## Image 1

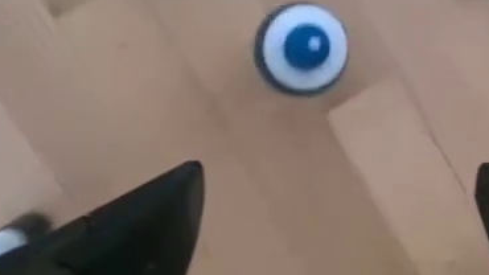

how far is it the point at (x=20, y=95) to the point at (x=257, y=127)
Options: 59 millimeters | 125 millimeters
125 millimeters
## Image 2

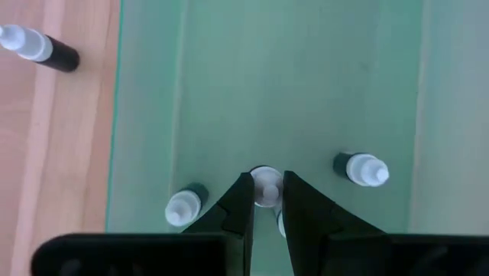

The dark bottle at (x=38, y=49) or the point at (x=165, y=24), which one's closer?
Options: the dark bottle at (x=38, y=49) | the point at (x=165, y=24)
the dark bottle at (x=38, y=49)
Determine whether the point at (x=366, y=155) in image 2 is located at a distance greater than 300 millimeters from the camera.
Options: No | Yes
No
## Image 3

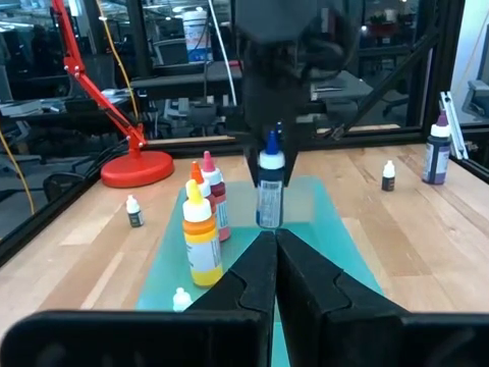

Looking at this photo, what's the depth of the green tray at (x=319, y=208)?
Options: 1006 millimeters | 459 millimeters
459 millimeters
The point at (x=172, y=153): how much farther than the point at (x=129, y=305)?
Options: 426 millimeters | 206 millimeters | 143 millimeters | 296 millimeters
426 millimeters
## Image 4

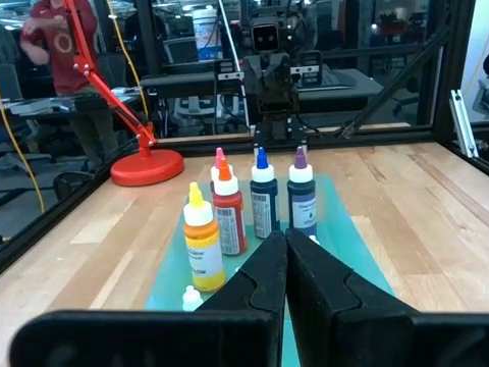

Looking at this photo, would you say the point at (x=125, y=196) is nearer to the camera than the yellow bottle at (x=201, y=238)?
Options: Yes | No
No
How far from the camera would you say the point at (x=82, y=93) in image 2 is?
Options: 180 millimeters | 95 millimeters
180 millimeters
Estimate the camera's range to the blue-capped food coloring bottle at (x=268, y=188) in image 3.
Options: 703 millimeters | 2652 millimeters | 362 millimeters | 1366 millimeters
362 millimeters
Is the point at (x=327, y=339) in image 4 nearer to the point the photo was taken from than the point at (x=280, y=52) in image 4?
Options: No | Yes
Yes
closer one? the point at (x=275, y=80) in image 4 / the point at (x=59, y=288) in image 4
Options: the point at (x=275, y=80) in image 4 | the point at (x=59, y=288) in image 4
the point at (x=59, y=288) in image 4
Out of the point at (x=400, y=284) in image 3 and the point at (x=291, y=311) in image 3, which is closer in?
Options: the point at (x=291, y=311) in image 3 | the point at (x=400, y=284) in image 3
the point at (x=291, y=311) in image 3
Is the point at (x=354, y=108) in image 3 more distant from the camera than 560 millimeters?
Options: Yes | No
No
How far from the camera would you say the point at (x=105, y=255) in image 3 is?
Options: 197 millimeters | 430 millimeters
430 millimeters
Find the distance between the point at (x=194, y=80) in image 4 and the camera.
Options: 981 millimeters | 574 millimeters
981 millimeters
